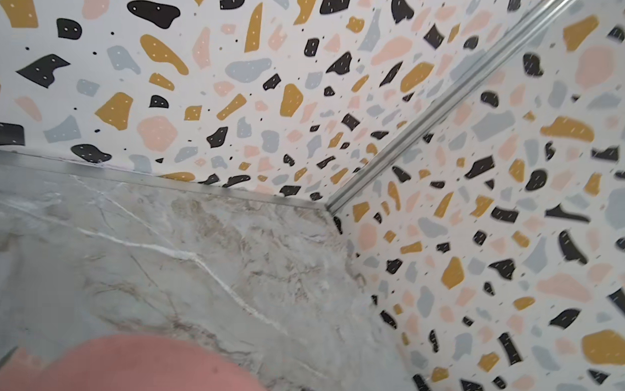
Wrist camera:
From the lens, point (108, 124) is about 425 mm away.
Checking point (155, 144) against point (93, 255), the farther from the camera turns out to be point (155, 144).
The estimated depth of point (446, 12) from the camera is 564 mm.
